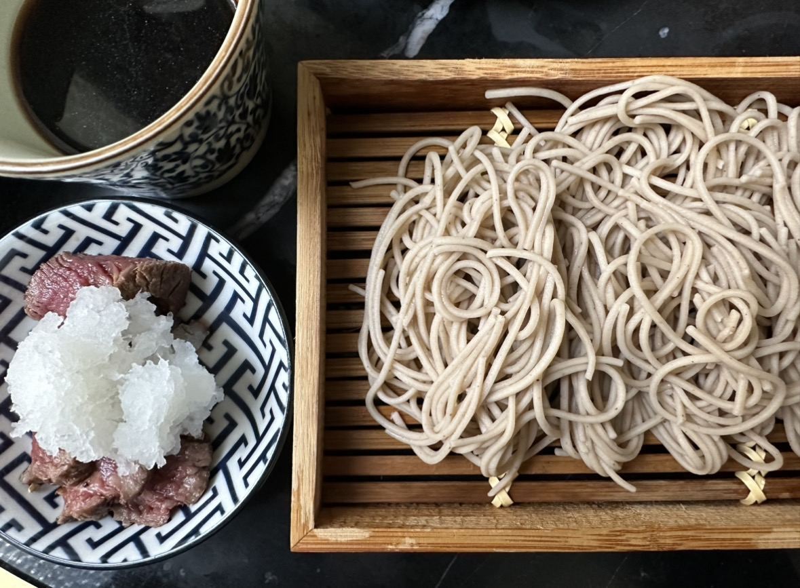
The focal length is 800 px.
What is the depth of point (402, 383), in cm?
27.1
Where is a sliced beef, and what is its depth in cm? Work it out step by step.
Location: (105, 272)
Opposite edges: (28, 285), (190, 277)
Span in pixels = sqrt((190 - 28)^2 + (285 - 277)^2) = 162 px
Physical span ≈ 5.2 cm
Distance from the camera = focal length * physical span / span in pixels = 800 * 5.2 / 162 = 25.7 cm
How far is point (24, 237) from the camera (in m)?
0.260
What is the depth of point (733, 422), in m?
0.258
